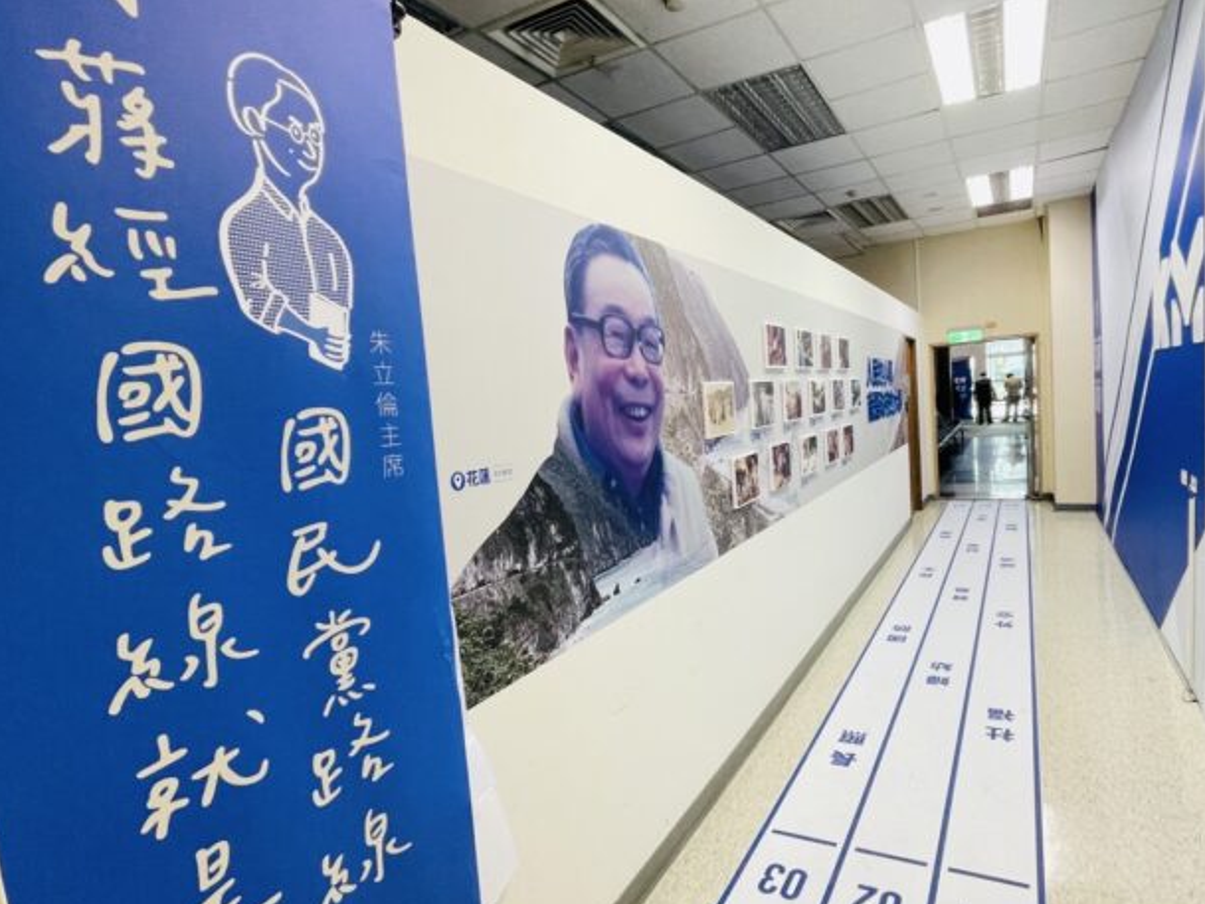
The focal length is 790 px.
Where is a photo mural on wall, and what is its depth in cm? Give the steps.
Location: (653, 438)
Opposite edges: (460, 647), (788, 291)
Apparent size = sqrt((788 - 460)^2 + (647 - 291)^2) = 484 px
Actual size ≈ 127.0 cm
Distance = focal length * actual size / apparent size = 790 * 127.0 / 484 = 207.3 cm
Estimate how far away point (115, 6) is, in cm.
102.1
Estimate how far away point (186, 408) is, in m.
1.073
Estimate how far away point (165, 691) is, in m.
1.046
